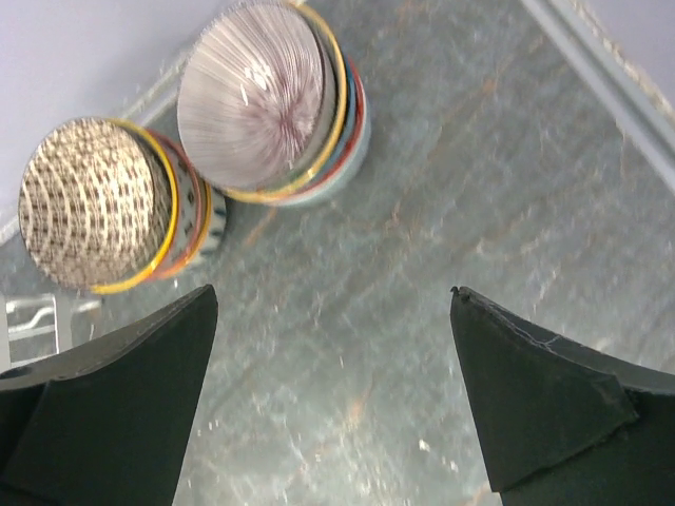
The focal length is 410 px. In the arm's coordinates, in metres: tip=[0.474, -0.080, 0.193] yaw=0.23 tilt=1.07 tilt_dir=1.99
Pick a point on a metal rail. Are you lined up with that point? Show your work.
Metal rail: pixel (612, 74)
Where the gripper would land if it went straight down: (408, 309)
Offset right in the picture ≈ 0.149 m
Offset up in the picture ≈ 0.162 m
Picture right, in the arm's axes = (cos(yaw), sin(yaw)) = (cos(0.23), sin(0.23)) = (0.974, 0.228)
Picture up, in the arm's axes = (-sin(yaw), cos(yaw)) = (-0.228, 0.974)
Move = offset right × picture right + offset up × picture up = 0.149 × (0.974, 0.228) + 0.162 × (-0.228, 0.974) = (0.108, 0.192) m
New position = tip + move = (0.474, -0.080) + (0.108, 0.192) = (0.582, 0.112) m
Distance to move = √(0.108² + 0.192²) = 0.220 m
Lined up (within 0.02 m)? 0.220 ≥ 0.02, so no
